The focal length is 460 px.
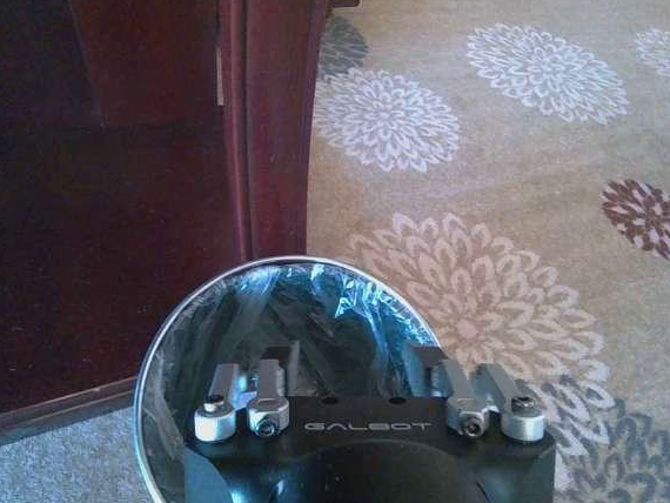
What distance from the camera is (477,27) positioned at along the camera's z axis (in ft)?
4.131

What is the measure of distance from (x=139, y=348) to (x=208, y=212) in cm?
20.7

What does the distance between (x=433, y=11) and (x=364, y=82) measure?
45.2 centimetres

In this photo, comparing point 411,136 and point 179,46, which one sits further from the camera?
point 411,136

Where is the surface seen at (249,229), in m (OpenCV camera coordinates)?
(-0.081, -0.021, 0.438)

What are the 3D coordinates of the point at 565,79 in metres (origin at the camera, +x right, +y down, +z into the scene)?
(0.593, -0.443, 1.177)

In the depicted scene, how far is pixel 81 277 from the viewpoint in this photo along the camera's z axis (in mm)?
538

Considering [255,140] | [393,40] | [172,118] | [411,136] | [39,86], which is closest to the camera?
[255,140]

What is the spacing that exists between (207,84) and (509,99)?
0.712 metres

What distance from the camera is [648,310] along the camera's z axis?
0.762m

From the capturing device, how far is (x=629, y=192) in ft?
3.095

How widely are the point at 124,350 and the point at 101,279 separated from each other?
0.321 feet

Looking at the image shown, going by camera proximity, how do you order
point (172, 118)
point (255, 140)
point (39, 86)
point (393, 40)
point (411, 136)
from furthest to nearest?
point (393, 40) → point (411, 136) → point (172, 118) → point (39, 86) → point (255, 140)

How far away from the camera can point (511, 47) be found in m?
1.227

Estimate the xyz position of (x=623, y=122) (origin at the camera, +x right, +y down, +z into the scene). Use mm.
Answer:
(692, -309, 1100)

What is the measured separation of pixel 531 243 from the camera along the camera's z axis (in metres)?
0.807

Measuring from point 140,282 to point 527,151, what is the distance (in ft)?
2.624

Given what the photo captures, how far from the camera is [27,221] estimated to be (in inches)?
22.27

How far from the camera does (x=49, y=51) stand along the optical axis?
1.905ft

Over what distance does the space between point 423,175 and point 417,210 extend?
3.62 inches

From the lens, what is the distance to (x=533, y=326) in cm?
70.3

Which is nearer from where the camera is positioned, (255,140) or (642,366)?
(255,140)

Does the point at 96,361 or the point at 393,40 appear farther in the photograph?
the point at 393,40
